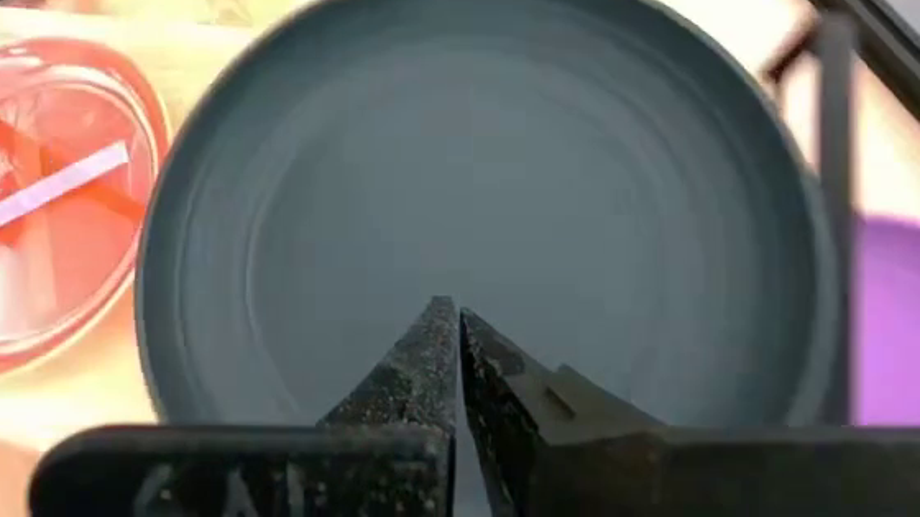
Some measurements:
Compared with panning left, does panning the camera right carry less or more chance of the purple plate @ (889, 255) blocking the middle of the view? more
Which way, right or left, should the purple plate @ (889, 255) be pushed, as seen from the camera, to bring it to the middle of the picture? left
